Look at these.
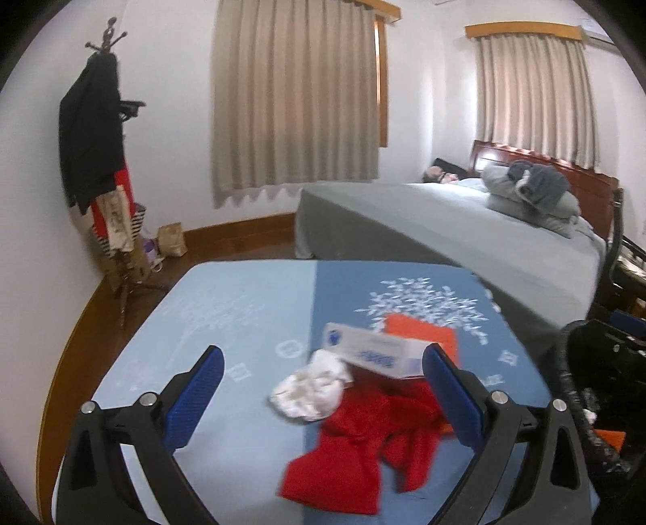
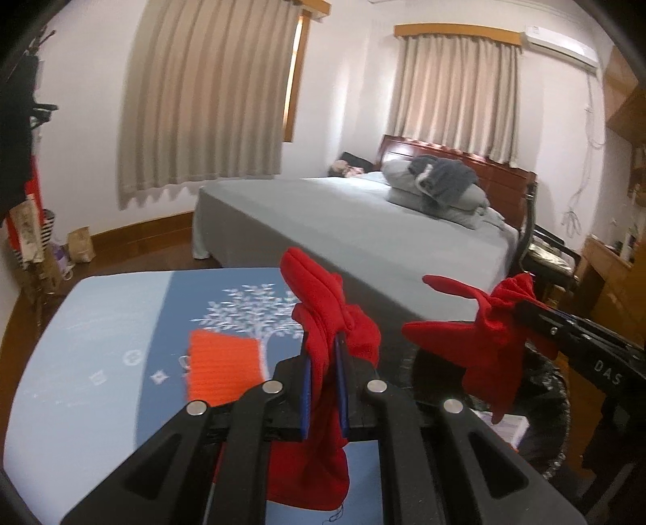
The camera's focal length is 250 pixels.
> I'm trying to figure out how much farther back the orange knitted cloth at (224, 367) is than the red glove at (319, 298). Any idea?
Approximately 0.4 feet.
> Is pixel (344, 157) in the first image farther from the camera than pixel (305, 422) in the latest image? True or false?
True.
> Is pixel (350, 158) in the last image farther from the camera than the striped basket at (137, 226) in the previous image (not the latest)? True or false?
True.
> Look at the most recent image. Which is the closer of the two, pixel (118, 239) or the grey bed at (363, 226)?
The grey bed at (363, 226).
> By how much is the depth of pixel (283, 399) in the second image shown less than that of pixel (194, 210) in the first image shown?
5.6 feet.
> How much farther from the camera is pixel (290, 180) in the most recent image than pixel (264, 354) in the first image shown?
4.9 feet.
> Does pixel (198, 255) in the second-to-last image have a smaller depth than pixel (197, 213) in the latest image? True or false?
False.
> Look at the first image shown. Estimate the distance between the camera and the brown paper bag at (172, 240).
Approximately 5.5 feet.
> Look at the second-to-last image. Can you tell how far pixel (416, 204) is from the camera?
Approximately 3.9 feet.
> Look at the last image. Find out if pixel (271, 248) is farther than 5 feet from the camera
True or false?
False.
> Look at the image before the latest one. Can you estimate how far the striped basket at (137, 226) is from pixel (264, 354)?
Approximately 4.8 feet.
